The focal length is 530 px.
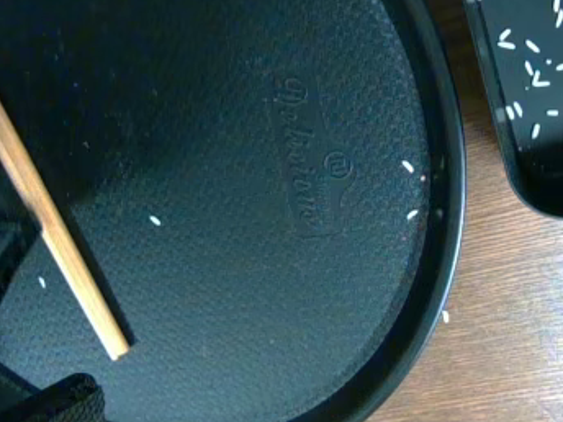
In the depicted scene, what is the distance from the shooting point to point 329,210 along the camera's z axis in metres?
0.269

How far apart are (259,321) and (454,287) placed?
0.108 m

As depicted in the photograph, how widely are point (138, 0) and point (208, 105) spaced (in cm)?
6.0

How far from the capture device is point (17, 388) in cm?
36.2

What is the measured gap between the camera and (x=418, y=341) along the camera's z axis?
25.7cm

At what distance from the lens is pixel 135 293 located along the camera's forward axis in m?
0.317

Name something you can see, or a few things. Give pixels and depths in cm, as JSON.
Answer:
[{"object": "chopsticks", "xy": [5, 148], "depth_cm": 31.0}]

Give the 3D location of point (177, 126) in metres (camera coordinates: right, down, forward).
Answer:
(-0.052, -0.043, 0.281)

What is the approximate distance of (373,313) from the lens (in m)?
0.277

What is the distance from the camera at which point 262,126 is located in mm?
267

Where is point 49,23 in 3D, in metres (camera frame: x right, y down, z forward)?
(-0.116, -0.095, 0.286)

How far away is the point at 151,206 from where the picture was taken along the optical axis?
0.298m

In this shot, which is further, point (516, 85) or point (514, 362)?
point (514, 362)

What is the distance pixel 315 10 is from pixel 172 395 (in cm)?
23.4

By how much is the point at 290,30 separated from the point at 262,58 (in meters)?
0.019

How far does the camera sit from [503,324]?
0.264m

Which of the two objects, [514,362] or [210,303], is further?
[210,303]

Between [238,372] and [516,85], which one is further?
[238,372]
